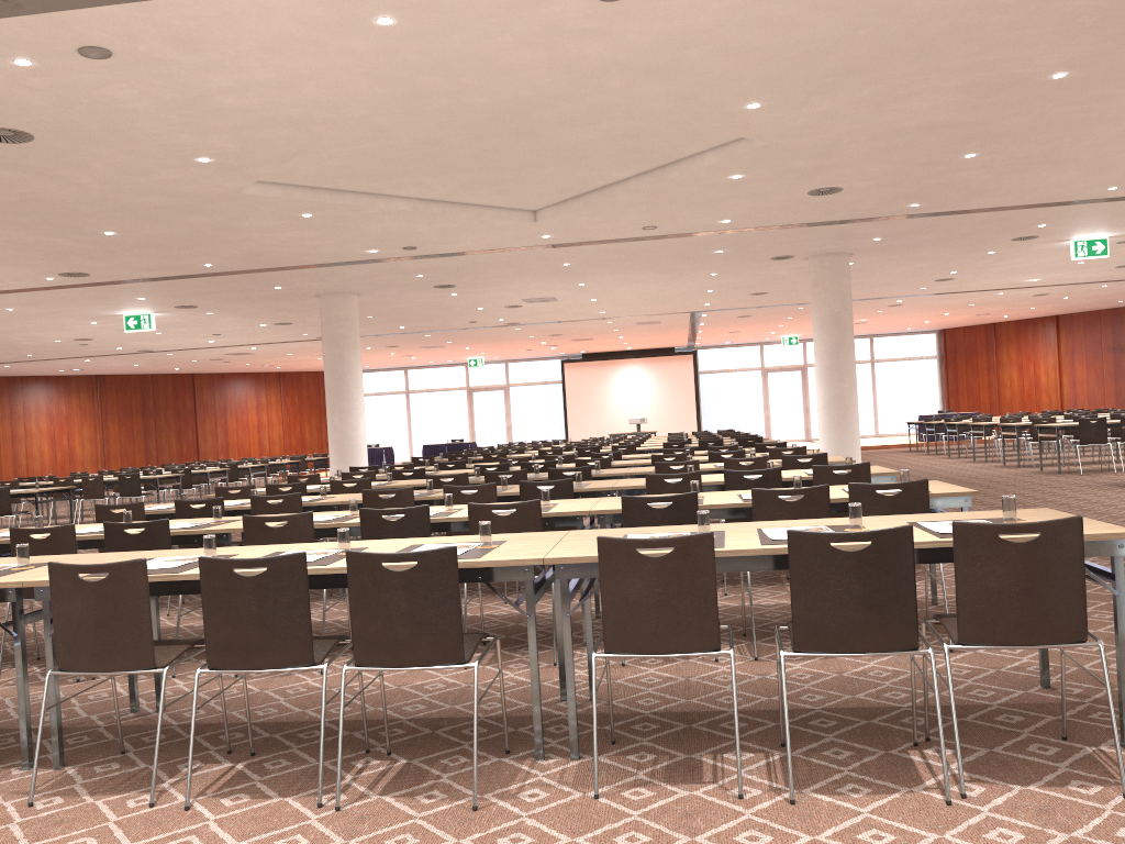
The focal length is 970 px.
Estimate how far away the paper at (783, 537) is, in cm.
420.5
